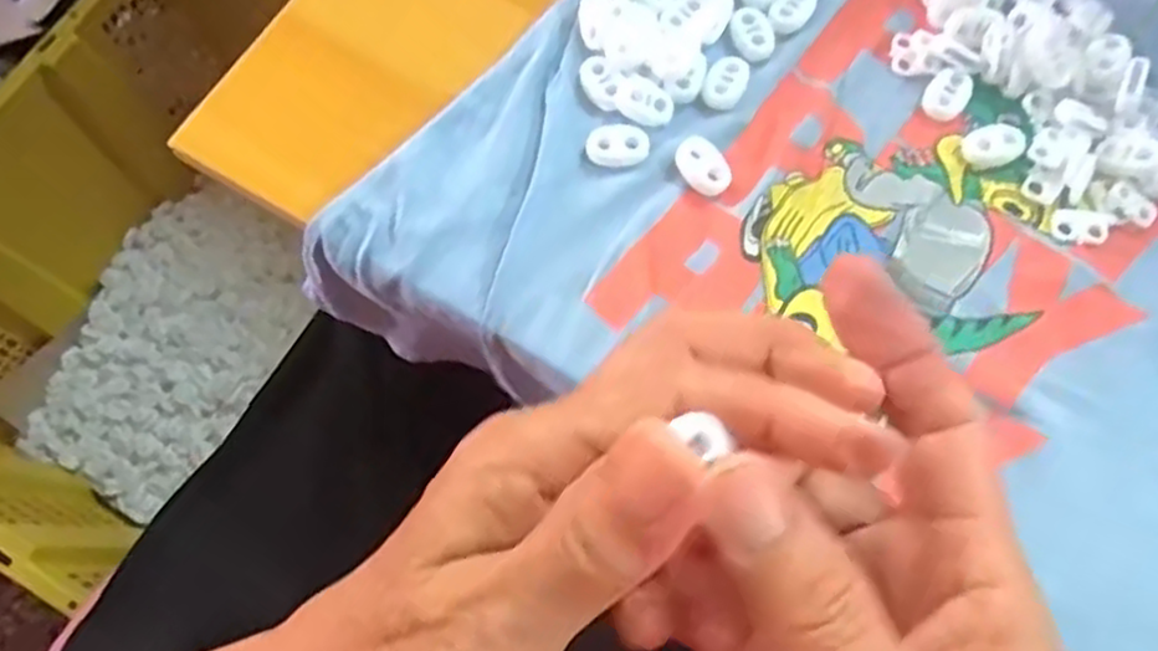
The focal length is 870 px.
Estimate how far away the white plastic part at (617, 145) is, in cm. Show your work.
Endpoints: (585, 145), (649, 145)
True size ≈ 2.4 cm
Apparent size = 649 - 585 = 64 px
Distance from the camera = focal length × true size / apparent size = 870 × 2.4 / 64 = 32.6 cm
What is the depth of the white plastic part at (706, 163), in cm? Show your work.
Endpoints: (681, 142), (724, 191)
True size ≈ 2.4 cm
Apparent size = √((724 - 681)² + (191 - 142)²) = 65 px
Distance from the camera = focal length × true size / apparent size = 870 × 2.4 / 65 = 32.1 cm
